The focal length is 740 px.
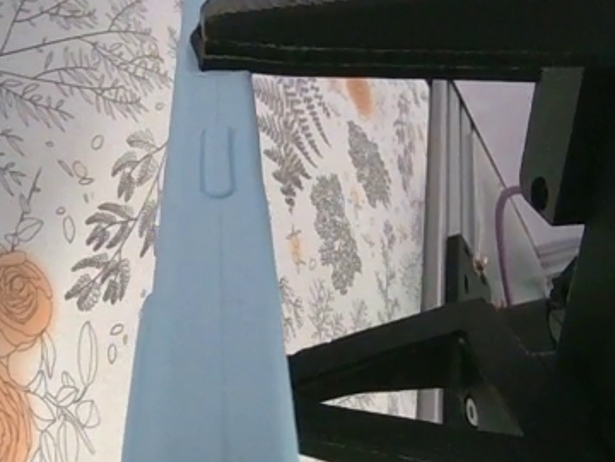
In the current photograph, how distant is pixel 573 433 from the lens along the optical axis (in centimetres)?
15.7

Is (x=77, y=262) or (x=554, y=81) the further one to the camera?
(x=77, y=262)

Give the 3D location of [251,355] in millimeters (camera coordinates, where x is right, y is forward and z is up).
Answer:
(-5, 70, -12)

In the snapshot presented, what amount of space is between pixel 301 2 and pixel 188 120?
2.6 centimetres

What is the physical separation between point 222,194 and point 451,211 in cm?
55.0

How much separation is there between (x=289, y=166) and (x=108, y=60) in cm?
13.4

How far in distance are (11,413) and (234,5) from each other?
132mm

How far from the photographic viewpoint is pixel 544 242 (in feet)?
2.75

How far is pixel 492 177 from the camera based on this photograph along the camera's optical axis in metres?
0.80

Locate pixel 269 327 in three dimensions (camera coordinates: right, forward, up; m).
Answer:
(-0.004, 0.073, -0.010)

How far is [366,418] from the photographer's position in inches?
6.20

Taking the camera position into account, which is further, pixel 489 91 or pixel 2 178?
pixel 489 91

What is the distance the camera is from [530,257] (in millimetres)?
808

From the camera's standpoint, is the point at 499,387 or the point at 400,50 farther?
the point at 499,387

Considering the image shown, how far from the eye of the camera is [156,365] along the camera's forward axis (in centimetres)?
6.9

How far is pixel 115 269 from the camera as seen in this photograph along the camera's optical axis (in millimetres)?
245

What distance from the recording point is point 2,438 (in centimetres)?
18.5

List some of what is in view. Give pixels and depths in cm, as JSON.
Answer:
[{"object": "case", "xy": [209, 394], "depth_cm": 6.6}]
